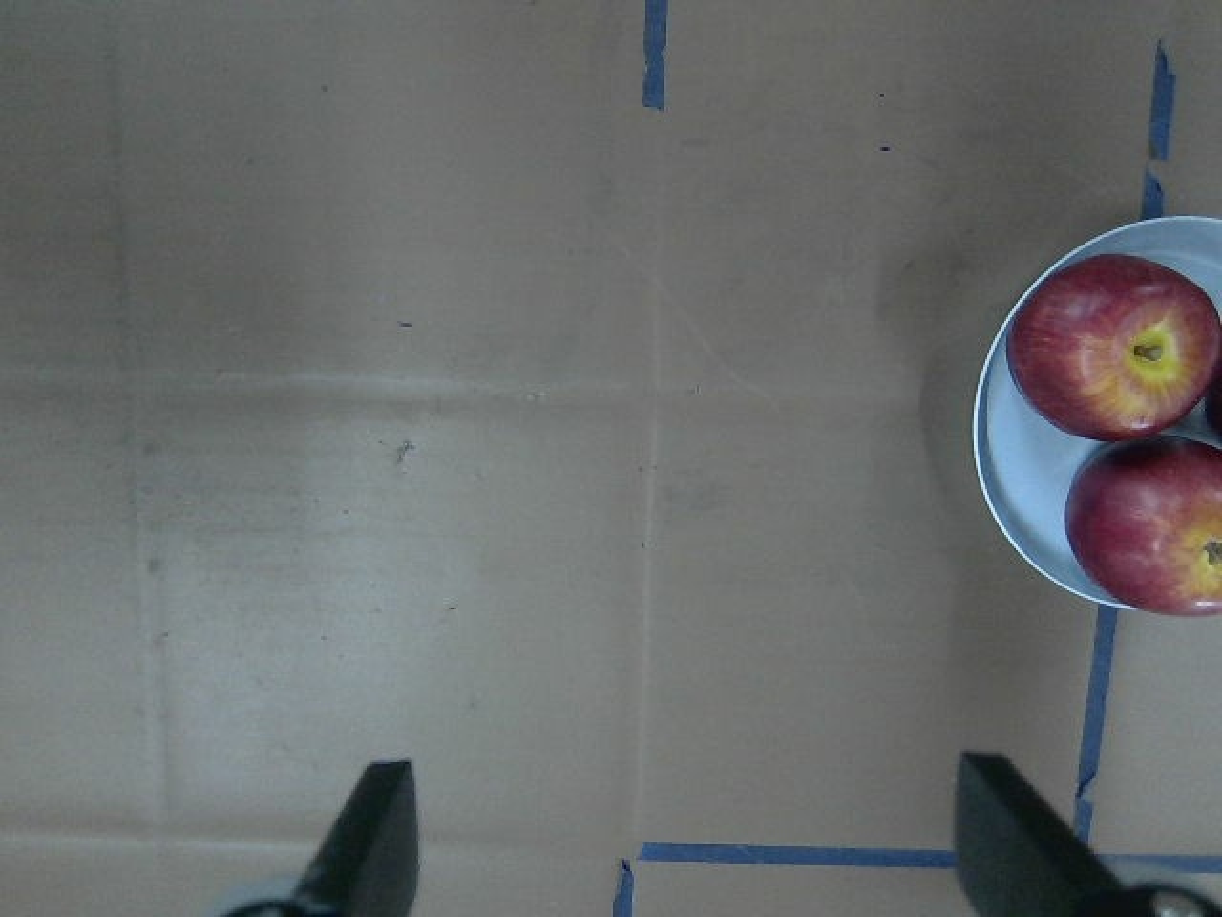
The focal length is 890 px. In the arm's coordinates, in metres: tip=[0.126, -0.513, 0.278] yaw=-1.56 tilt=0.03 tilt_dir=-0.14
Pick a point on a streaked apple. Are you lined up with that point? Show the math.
Streaked apple: at (1114, 344)
Where the gripper would land: (642, 533)
Error right in the image ≈ 0.189 m
Error up in the image ≈ 0.084 m
Image right, in the arm's axes = (cos(yaw), sin(yaw)) = (cos(-1.56), sin(-1.56)) = (0.011, -1.000)
Image up, in the arm's axes = (-sin(yaw), cos(yaw)) = (1.000, 0.011)
Move = error right * image right + error up * image up = 0.189 * (0.011, -1.000) + 0.084 * (1.000, 0.011) = (0.086, -0.188) m
Goal = tip + move = (0.126, -0.513) + (0.086, -0.188) = (0.212, -0.701) m
Distance to move = sqrt(0.086^2 + (-0.188)^2) = 0.207 m
Lined up (within 0.02 m)? 0.207 >= 0.02, so no
